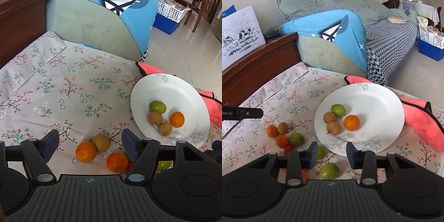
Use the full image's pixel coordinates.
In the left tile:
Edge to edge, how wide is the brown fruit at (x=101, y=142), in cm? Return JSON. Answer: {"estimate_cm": 2.3}
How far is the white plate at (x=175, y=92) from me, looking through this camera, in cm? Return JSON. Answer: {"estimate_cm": 34.6}
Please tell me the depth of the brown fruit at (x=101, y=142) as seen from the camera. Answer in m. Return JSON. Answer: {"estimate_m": 0.233}
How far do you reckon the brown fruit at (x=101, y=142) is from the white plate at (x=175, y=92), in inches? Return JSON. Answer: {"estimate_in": 9.2}
